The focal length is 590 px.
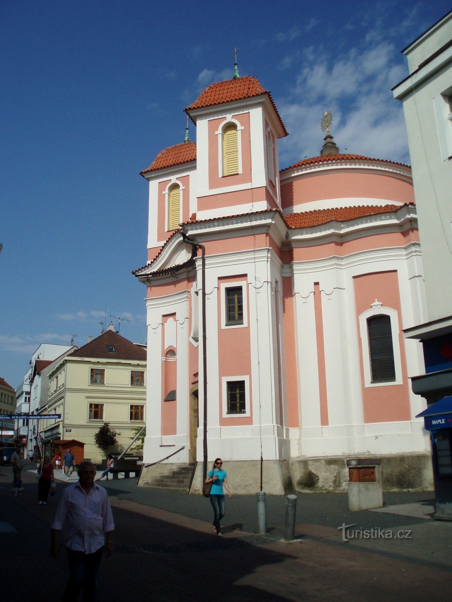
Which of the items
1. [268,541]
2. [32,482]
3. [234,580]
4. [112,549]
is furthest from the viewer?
[32,482]

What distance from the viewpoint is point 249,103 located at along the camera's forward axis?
2258 cm

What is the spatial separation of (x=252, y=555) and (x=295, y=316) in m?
13.2

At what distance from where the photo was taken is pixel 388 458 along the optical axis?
750 inches

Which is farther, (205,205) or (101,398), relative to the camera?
(101,398)

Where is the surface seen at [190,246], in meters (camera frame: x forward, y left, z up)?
(23.55, 1.42, 2.19)

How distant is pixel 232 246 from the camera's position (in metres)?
21.1

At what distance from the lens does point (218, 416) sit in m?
19.5

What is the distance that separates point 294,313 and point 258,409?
4.63m

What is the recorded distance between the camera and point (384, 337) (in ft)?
68.9

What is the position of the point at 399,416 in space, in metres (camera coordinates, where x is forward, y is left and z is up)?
(19.89, -5.85, -3.91)

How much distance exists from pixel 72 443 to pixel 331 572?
35784 mm

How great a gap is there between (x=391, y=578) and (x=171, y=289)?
18634mm

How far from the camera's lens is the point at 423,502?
15.4 metres

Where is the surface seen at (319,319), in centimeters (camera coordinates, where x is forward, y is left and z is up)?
(2192, -349, -69)

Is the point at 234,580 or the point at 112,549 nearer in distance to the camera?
the point at 112,549

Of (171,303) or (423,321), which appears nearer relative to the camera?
(423,321)

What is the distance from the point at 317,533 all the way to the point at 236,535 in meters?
1.60

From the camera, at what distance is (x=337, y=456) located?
19906 millimetres

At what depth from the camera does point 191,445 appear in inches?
892

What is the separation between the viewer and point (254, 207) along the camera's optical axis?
21.5 metres

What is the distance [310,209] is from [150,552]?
17636mm

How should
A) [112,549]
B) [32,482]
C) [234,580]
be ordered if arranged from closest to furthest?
[112,549] < [234,580] < [32,482]
